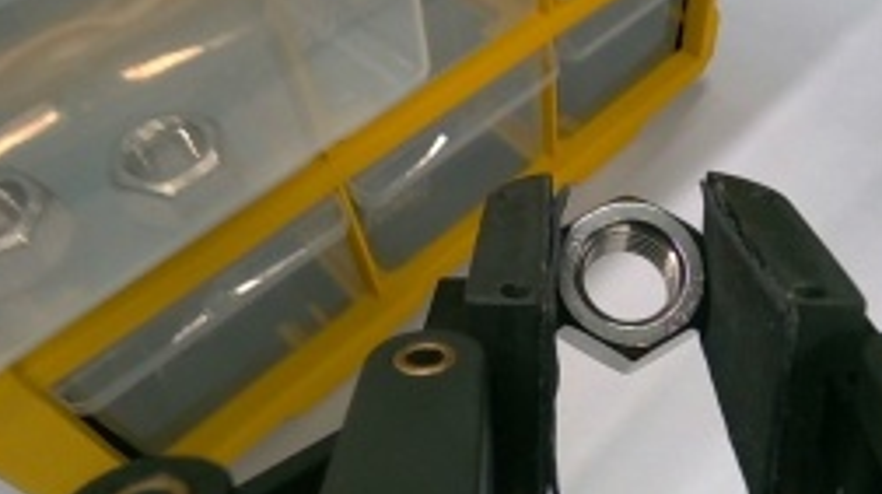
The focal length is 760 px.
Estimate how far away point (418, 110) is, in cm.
30.8
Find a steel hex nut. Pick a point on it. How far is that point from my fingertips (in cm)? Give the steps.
Where the fingertips would meet: at (615, 246), depth ≈ 11.4 cm
Steel hex nut: at (169, 148), depth ≈ 13.8 cm
Ahead = object depth - fingertip depth = 13.8 - 11.4 = 2.4 cm
Right of the fingertips ≈ -7.9 cm
Down from the fingertips ≈ -1.6 cm
Distance = sqrt(ahead^2 + right^2 + down^2) = sqrt(2.4^2 + (-7.9)^2 + (-1.6)^2) = 8.4 cm
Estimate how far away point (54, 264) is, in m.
0.133
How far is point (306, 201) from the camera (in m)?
0.285
